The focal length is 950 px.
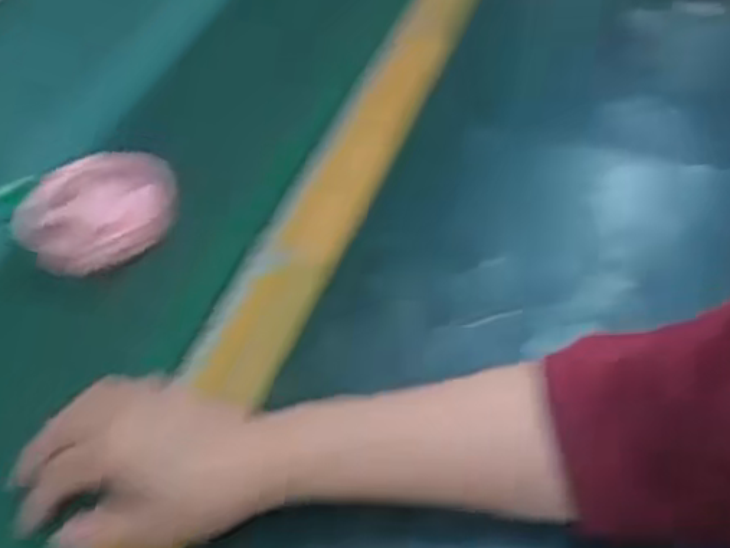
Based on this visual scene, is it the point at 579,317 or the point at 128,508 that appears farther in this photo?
the point at 579,317

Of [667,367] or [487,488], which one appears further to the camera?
[487,488]

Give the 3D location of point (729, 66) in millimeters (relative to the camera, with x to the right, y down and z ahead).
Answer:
(298, -169, 753)

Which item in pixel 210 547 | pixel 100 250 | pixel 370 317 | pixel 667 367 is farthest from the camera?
pixel 100 250

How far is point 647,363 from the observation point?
1.460ft

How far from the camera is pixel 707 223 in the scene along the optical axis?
0.643 metres

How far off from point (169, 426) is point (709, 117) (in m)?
0.475

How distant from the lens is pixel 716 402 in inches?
14.99

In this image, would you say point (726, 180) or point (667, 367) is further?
point (726, 180)

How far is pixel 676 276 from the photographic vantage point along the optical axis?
0.603 meters

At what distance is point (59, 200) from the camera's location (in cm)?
67.7

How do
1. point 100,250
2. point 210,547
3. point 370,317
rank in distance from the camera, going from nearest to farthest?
1. point 210,547
2. point 370,317
3. point 100,250

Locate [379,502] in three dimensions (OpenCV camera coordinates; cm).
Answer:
(0.8, 11.7, 49.7)

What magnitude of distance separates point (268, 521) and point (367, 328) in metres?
0.136

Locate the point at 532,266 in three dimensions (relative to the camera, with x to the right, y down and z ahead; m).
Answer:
(0.109, -0.005, 0.617)

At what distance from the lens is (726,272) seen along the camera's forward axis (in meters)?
0.610

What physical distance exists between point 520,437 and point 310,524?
116 millimetres

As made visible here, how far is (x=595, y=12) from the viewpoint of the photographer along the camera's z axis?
2.626 feet

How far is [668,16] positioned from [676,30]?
0.073 feet

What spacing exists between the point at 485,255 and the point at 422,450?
0.166 m

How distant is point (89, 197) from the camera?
67.5cm

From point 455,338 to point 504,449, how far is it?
0.341ft

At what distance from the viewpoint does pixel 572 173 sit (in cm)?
67.9
